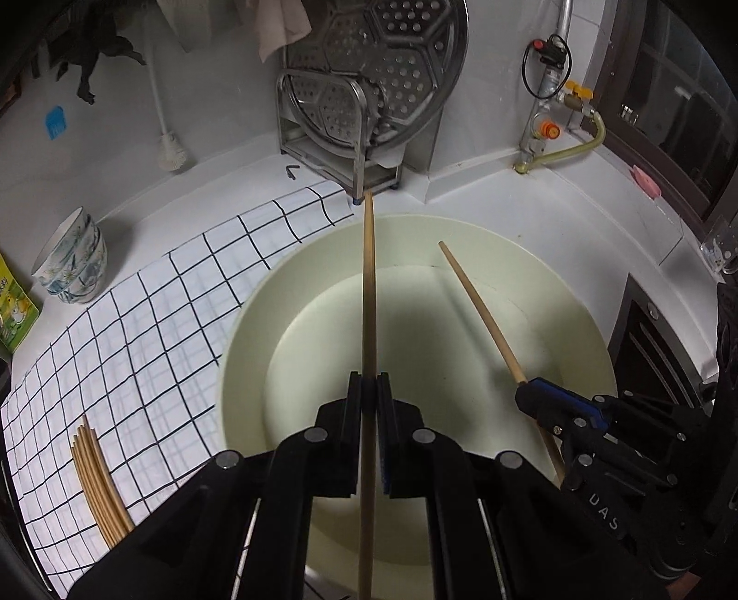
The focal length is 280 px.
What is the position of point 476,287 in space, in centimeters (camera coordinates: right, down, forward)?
(10.7, -2.2, 26.5)

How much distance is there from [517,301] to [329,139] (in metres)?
0.311

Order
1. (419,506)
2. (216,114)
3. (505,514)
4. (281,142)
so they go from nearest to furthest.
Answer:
1. (505,514)
2. (419,506)
3. (216,114)
4. (281,142)

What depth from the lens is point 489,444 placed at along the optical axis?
18.5 centimetres

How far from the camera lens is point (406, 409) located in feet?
0.311

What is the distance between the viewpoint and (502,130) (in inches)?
15.22

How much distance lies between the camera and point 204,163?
35.5 cm

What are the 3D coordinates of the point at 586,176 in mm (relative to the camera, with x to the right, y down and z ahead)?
(430, -262, 386)

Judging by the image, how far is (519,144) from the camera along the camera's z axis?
0.464m

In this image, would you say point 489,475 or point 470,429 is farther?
point 470,429

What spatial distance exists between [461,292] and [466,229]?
0.200ft

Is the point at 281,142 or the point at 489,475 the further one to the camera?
the point at 281,142

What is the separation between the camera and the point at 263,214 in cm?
29.8

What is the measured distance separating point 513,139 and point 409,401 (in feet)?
1.761

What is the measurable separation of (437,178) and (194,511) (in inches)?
16.03

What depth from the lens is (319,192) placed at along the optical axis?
31.8 centimetres

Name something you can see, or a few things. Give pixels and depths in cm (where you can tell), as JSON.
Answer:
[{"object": "brush", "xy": [169, 153], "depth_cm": 29.1}, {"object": "desk", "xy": [485, 185], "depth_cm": 42.6}, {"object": "metal rack", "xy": [323, 139], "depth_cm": 33.7}, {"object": "perforated steamer plate", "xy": [383, 65]}]

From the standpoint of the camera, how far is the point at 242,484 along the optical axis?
0.060 meters
